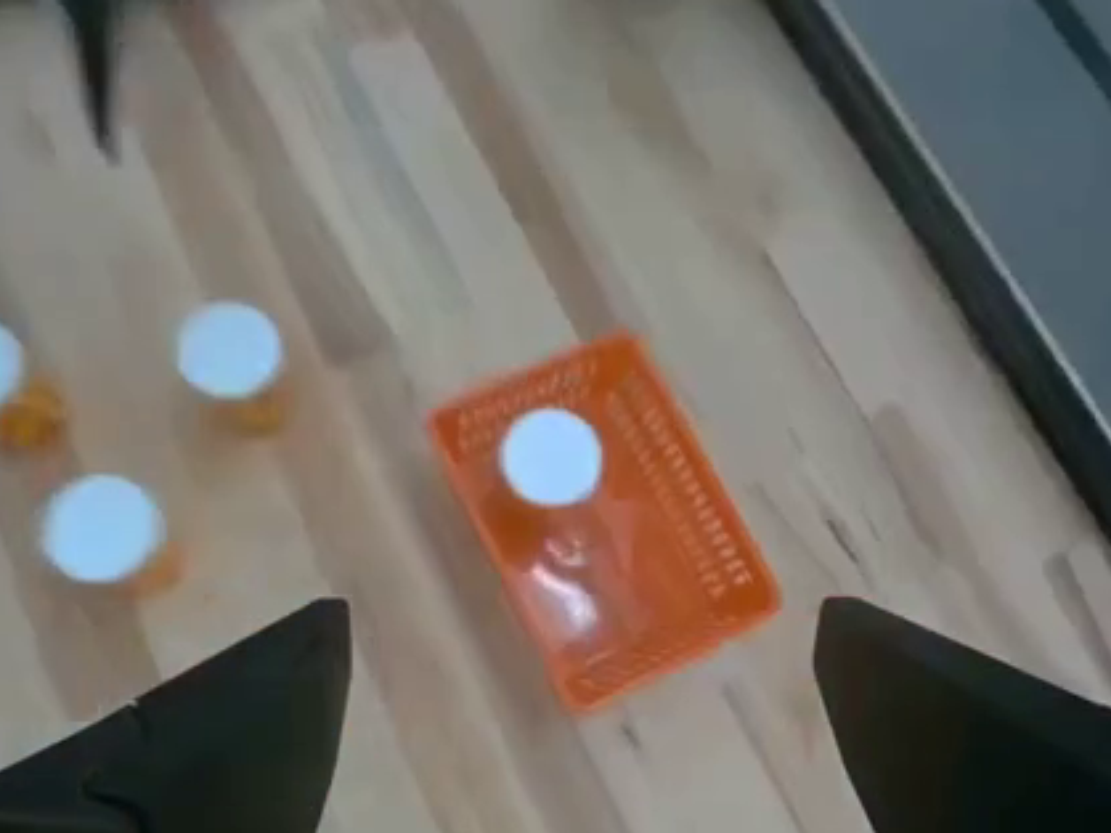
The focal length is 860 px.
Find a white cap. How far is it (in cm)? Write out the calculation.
Position in the image: (550, 447)
Opposite edges: (502, 457), (600, 457)
Size in pixels = 600 - 502 = 98 px
Real size ≈ 4.4 cm
Depth = focal length · real size / size in pixels = 860 · 4.4 / 98 = 38.6 cm
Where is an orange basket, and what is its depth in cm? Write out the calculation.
Position in the image: (640, 582)
Opposite edges: (498, 570), (707, 461)
Size in pixels = √((707 - 498)² + (570 - 461)²) = 236 px
Real size ≈ 11.6 cm
Depth = focal length · real size / size in pixels = 860 · 11.6 / 236 = 42.3 cm
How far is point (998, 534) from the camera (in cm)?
47.5
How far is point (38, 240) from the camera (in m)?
0.455
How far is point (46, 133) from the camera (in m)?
0.474
